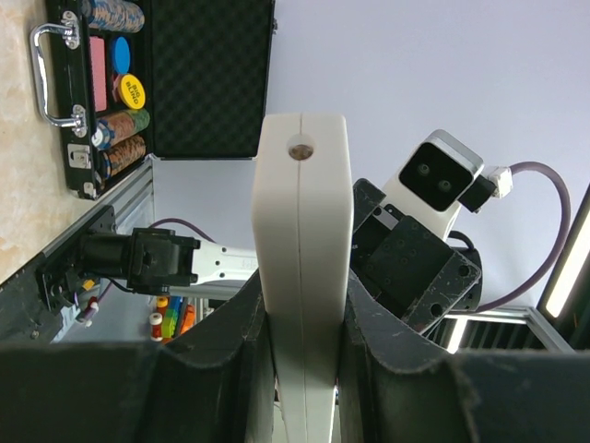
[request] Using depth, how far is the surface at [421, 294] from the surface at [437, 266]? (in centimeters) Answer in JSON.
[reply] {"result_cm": 2.5}
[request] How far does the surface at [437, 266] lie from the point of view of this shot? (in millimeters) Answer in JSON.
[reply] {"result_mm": 260}
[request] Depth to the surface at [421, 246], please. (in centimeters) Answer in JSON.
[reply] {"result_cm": 26.4}
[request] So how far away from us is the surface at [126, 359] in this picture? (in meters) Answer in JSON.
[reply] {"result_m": 0.034}
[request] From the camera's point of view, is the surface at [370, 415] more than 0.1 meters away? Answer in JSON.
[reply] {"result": false}
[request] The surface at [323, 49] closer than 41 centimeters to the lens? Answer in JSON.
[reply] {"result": false}
